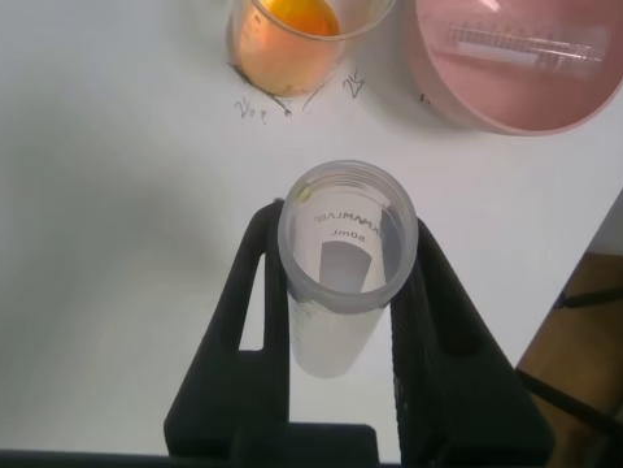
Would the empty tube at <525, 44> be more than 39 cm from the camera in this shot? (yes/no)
No
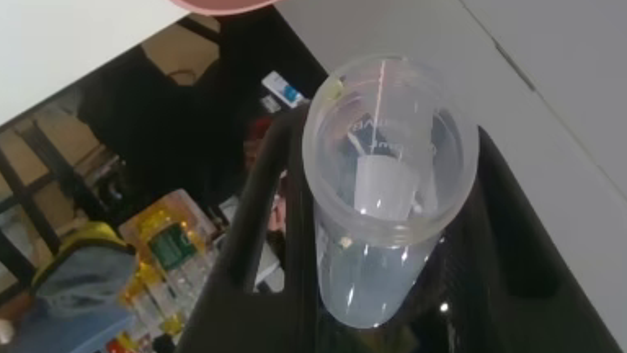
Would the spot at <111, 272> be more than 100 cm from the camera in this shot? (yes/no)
No
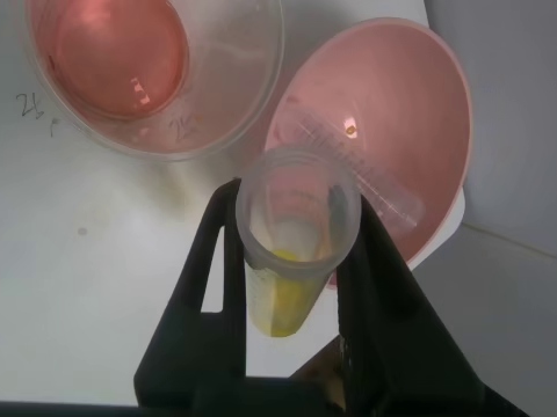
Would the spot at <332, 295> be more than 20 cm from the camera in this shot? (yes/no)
Yes
